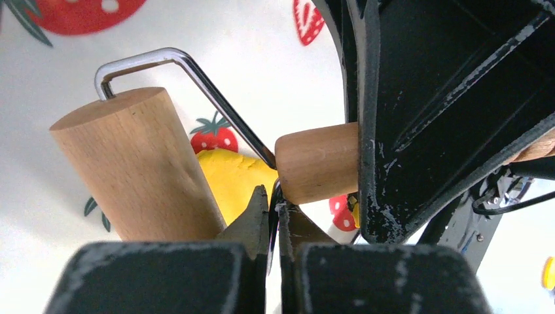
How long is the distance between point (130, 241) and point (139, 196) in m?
0.020

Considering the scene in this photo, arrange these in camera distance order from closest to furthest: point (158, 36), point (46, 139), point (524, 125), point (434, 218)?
1. point (524, 125)
2. point (46, 139)
3. point (158, 36)
4. point (434, 218)

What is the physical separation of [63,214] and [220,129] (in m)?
0.095

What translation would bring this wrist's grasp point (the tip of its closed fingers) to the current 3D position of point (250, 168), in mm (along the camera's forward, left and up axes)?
(33, 17, 12)

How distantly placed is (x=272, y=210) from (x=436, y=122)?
0.064 metres

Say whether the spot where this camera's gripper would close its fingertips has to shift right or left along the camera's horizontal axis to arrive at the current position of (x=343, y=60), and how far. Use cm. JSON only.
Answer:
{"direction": "right", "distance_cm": 3.0}

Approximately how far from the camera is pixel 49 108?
0.441 feet

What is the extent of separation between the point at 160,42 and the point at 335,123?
0.141 metres

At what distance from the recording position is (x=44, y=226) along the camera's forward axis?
13.7cm

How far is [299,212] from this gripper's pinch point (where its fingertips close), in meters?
0.045

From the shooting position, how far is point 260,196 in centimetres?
12.8

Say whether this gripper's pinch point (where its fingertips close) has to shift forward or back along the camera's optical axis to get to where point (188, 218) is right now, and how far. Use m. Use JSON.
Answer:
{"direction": "back", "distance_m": 0.044}

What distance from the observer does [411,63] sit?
0.086 metres

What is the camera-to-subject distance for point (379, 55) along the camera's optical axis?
8.6cm

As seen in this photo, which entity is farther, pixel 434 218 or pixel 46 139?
pixel 434 218

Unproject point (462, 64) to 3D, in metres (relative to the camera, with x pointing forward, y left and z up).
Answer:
(0.084, -0.055, 0.028)

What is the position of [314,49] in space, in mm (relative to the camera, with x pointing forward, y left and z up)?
(213, -26, 82)

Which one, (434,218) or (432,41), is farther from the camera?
(434,218)

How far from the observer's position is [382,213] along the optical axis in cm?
9.5

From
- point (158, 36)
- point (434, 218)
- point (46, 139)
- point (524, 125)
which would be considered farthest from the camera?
point (434, 218)

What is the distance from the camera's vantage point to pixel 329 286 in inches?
1.24

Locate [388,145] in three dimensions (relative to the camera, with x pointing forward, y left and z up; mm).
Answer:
(91, -35, 4)

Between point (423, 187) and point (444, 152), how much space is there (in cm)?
1.3

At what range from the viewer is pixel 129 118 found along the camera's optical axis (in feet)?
0.291

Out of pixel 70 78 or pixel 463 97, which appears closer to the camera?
pixel 463 97

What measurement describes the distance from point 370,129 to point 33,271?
0.169 metres

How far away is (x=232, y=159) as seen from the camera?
177mm
